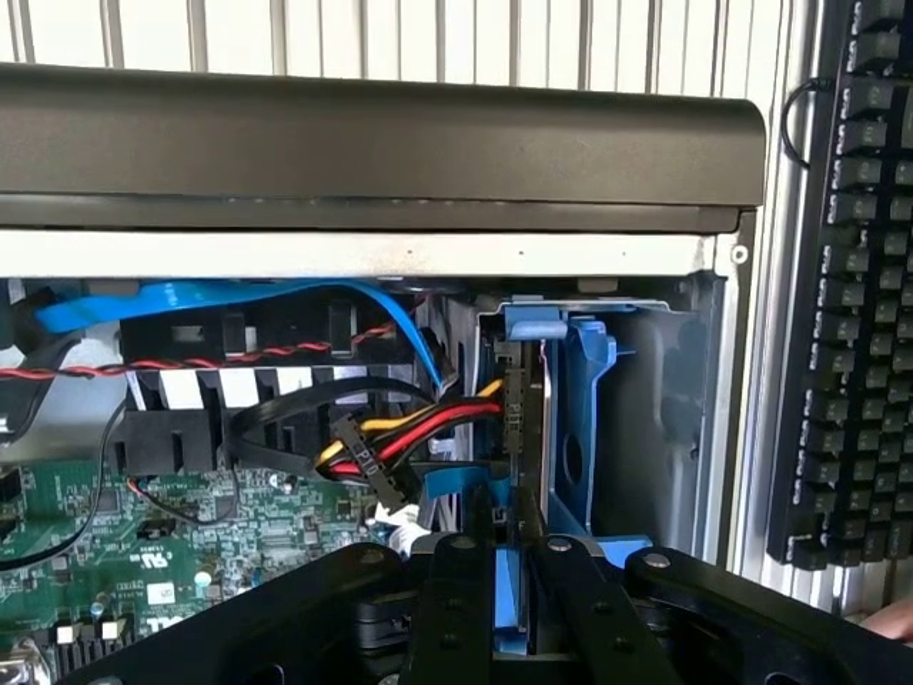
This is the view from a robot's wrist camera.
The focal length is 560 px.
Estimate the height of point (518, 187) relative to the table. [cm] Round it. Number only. 17
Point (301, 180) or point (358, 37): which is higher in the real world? point (301, 180)
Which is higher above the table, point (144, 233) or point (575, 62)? point (144, 233)
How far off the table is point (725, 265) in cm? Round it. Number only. 17
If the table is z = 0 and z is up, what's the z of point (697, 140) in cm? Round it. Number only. 17
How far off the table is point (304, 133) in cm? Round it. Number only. 17
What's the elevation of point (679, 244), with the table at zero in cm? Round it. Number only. 17
